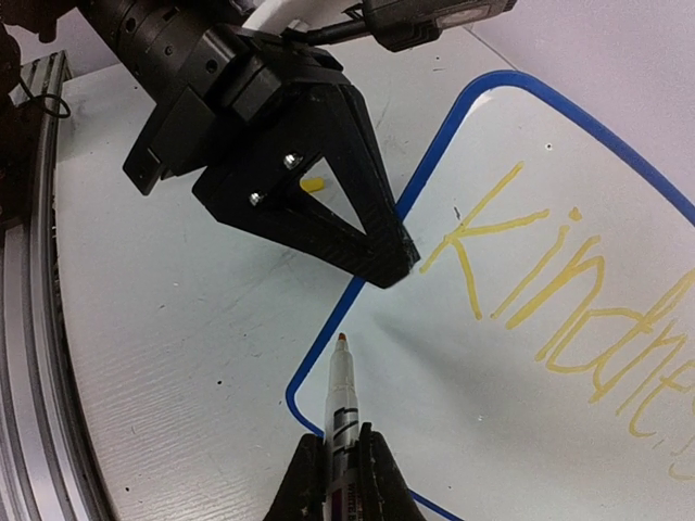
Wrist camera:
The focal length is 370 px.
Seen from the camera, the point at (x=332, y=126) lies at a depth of 0.117 m.
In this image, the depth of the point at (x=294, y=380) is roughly 0.199 m.
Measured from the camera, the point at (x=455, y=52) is 0.535 m away.
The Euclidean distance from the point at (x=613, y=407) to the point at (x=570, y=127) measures 0.120 m.
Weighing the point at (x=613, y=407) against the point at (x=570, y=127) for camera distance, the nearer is the point at (x=570, y=127).
